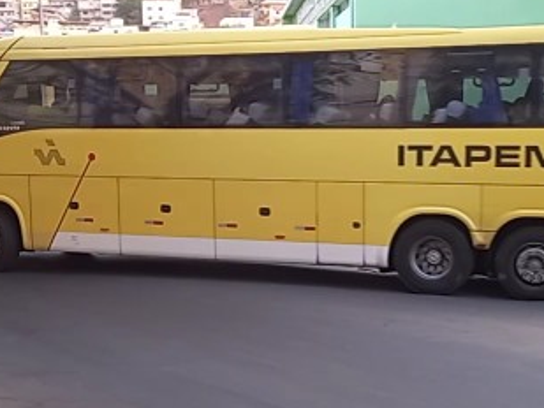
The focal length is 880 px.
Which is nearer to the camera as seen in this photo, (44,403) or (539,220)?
(44,403)

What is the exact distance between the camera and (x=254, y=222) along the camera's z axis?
10791 millimetres

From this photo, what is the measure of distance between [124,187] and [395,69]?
12.5ft

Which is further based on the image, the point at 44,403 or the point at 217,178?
the point at 217,178

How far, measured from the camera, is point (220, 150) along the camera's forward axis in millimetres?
10847

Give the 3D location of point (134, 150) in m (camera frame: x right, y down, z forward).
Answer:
(-1.74, -0.68, 11.26)

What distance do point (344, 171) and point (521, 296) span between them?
96.7 inches

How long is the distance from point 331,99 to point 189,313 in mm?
3105

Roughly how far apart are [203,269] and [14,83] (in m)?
3.50

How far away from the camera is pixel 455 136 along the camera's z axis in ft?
32.0

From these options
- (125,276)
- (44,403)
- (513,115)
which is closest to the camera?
(44,403)

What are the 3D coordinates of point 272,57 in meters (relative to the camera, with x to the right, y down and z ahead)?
(0.00, -1.76, 10.50)

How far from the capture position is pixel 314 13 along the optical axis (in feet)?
100

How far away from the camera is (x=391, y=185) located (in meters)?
10.1

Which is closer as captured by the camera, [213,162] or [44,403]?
[44,403]

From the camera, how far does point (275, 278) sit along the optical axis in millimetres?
11091

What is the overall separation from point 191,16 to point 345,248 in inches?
2426

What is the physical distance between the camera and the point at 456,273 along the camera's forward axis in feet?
32.3

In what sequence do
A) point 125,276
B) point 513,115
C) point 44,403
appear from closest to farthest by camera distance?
1. point 44,403
2. point 513,115
3. point 125,276

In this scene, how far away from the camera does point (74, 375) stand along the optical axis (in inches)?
261

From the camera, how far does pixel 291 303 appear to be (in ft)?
30.9

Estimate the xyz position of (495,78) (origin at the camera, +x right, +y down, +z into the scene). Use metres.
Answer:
(2.46, -1.38, 9.56)

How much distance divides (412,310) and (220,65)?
3885 millimetres
